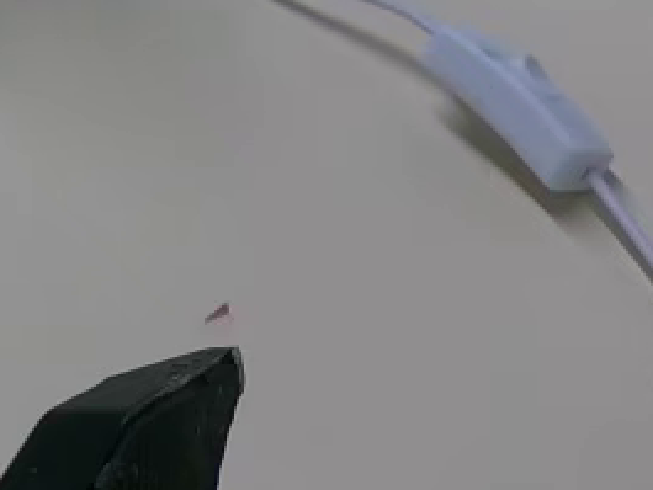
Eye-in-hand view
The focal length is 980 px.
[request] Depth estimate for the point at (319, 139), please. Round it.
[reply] 28cm
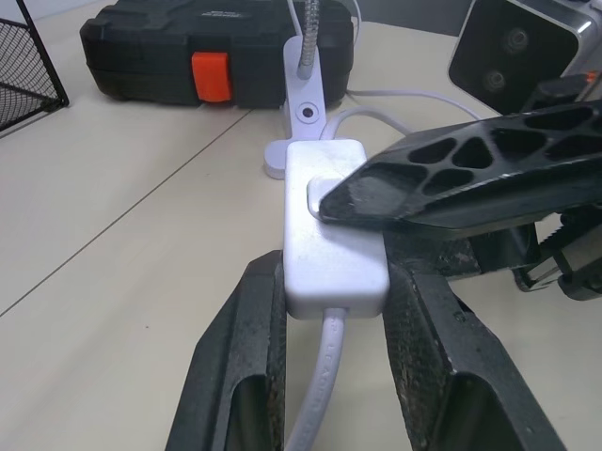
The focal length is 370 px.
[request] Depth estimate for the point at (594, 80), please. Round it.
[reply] 10cm
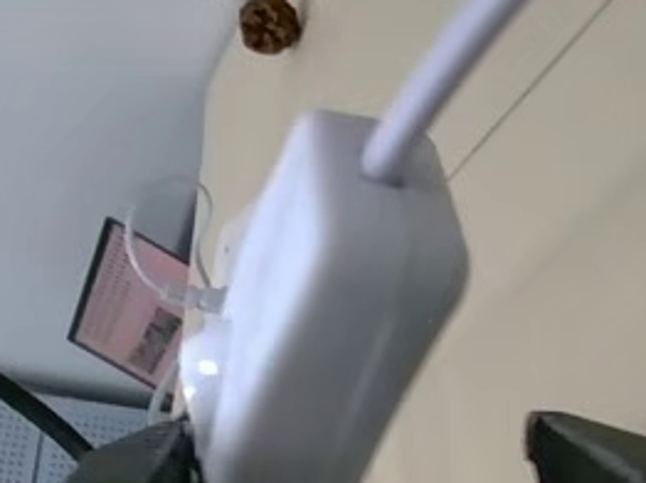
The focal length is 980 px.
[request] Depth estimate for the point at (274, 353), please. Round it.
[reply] 8cm
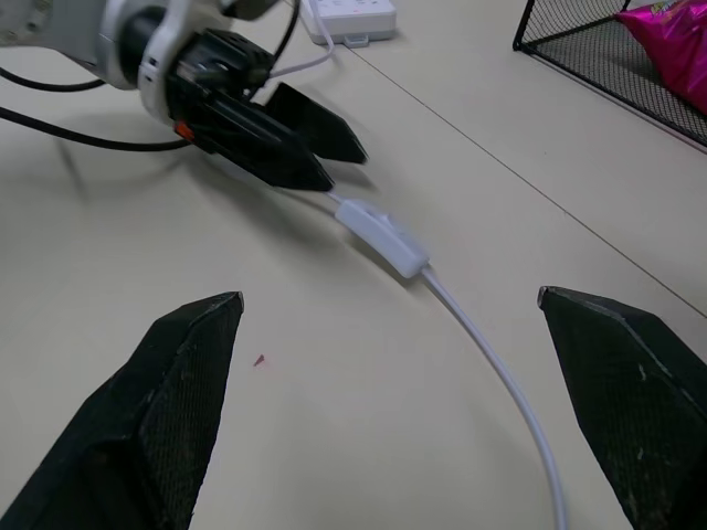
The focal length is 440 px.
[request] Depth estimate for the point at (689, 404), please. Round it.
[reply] 6cm
